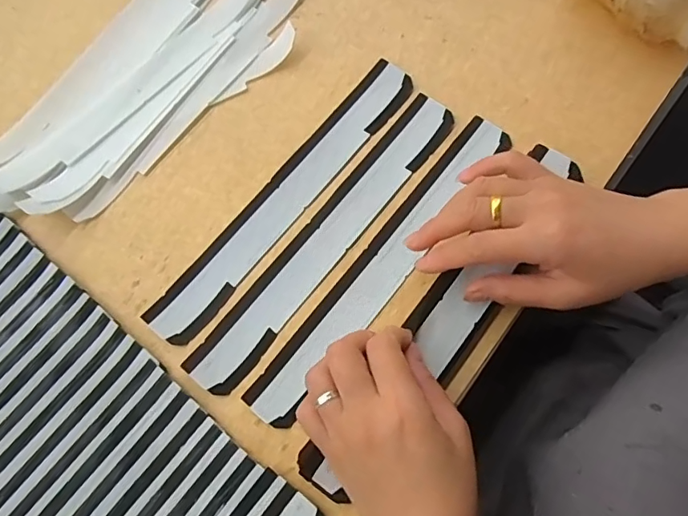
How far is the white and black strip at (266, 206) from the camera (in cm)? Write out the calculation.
Edge pixels: (402, 72), (158, 335)
Actual span ≈ 26.1 cm
Span in pixels = √((402 − 158)² + (335 − 72)²) = 359 px
Focal length ≈ 480 px
Depth = focal length × actual span ÷ span in pixels = 480 × 26.1 ÷ 359 = 34.9 cm
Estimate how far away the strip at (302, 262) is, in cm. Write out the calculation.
Edge pixels: (444, 109), (203, 387)
Actual span ≈ 25.9 cm
Span in pixels = √((444 − 203)² + (387 − 109)²) = 368 px
Depth = focal length × actual span ÷ span in pixels = 480 × 25.9 ÷ 368 = 33.8 cm
